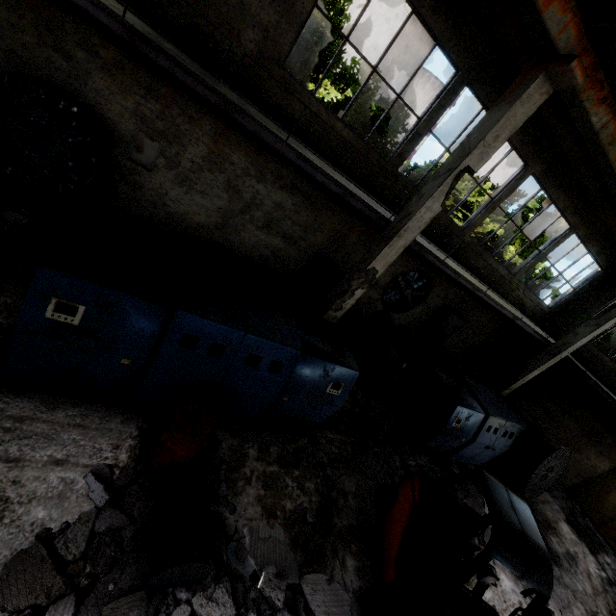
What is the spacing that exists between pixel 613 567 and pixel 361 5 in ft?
274

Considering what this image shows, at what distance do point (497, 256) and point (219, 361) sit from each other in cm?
1745

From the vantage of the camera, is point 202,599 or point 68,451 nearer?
point 202,599

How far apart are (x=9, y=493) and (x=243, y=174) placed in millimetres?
7569

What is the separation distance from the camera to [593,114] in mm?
6000

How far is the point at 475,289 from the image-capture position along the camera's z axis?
31.2 ft

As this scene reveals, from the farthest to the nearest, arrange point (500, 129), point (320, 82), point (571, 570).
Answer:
point (571, 570)
point (320, 82)
point (500, 129)

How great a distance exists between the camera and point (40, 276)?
3465 millimetres

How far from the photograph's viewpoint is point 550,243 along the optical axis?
12359 mm

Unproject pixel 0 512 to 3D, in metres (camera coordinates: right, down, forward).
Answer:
(-3.16, 2.10, 3.17)

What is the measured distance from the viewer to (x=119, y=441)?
169 inches

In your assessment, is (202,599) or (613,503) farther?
(613,503)

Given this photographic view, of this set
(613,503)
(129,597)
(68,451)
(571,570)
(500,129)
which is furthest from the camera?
(613,503)

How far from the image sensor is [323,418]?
6.27 meters

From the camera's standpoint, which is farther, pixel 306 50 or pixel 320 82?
pixel 306 50

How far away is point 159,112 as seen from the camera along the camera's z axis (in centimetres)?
701

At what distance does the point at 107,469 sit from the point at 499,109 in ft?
28.6

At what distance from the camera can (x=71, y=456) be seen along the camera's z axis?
12.6 feet

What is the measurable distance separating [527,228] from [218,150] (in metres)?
18.5

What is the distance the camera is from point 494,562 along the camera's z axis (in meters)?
7.18

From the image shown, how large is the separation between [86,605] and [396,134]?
25.8 m

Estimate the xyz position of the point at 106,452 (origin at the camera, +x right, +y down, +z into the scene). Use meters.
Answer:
(-2.68, 1.92, 4.09)

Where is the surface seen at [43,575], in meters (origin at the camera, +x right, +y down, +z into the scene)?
(-2.61, 2.64, 3.04)
